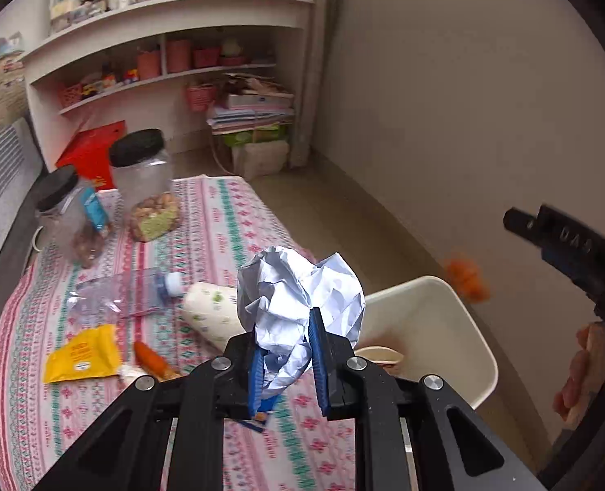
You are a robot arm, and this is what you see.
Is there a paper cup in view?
Yes
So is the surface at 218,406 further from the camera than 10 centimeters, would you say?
No
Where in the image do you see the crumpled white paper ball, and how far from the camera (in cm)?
299,299, 10.5 centimeters
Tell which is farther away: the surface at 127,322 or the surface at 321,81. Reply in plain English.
Of the pair the surface at 127,322 and the surface at 321,81, the one farther out is the surface at 321,81.
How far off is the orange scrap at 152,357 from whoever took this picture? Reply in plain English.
The camera sees the orange scrap at 152,357 at a depth of 22.6 centimeters.
